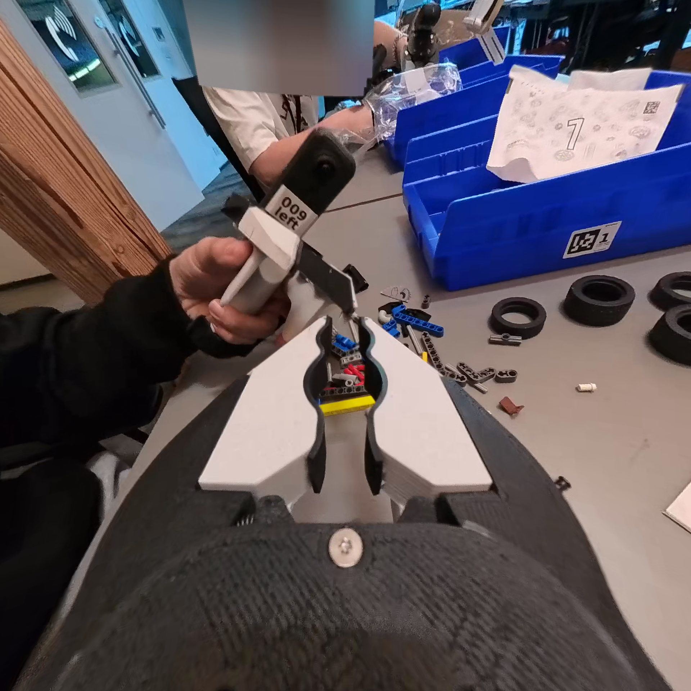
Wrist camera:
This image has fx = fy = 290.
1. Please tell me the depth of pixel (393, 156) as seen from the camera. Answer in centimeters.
The camera is 58 cm from pixel (393, 156).
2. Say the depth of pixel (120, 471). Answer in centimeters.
36 cm or so.
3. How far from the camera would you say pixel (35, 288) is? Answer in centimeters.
291 cm from the camera.
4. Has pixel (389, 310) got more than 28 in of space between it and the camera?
nope
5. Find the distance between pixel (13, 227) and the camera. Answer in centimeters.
56 cm from the camera.
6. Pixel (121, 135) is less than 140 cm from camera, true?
nope
